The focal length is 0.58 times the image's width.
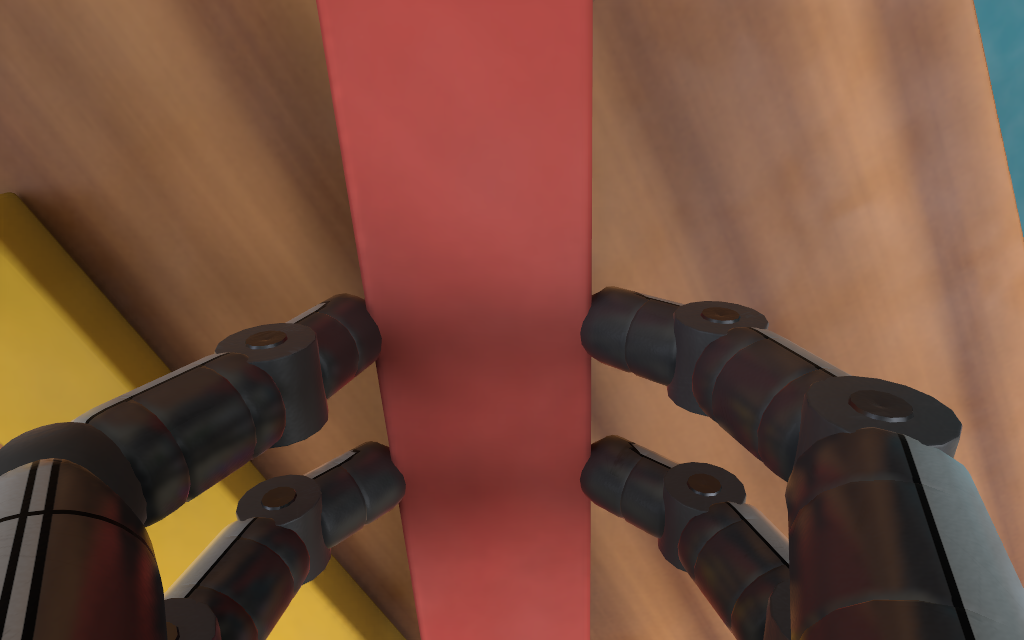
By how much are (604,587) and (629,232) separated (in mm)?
133

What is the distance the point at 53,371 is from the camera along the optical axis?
0.162 metres

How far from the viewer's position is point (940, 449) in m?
0.070

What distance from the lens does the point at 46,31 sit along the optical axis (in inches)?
5.76

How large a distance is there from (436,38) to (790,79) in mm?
102

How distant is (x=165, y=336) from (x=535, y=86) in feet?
0.452

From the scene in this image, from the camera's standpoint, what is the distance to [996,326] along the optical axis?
184 millimetres

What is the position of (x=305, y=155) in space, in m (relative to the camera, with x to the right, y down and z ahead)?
(-0.054, -0.043, 0.159)

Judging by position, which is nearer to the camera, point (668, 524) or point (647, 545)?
point (668, 524)

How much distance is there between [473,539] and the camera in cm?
14.4

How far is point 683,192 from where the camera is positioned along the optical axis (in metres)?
0.165

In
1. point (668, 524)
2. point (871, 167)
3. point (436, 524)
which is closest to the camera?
point (668, 524)

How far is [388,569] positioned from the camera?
0.216 metres

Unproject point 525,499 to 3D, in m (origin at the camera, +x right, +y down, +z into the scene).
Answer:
(0.003, 0.041, 0.139)

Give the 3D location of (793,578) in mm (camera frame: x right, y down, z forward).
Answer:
(29, 26, 62)

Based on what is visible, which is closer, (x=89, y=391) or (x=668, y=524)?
(x=668, y=524)

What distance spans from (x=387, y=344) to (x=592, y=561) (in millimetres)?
136

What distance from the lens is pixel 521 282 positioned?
0.117 metres

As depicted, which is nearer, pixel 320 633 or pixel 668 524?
pixel 668 524

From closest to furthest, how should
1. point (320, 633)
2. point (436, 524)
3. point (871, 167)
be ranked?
point (436, 524), point (871, 167), point (320, 633)

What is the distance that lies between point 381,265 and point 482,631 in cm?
10.2

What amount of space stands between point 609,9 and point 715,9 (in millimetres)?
26

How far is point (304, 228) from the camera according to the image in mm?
167
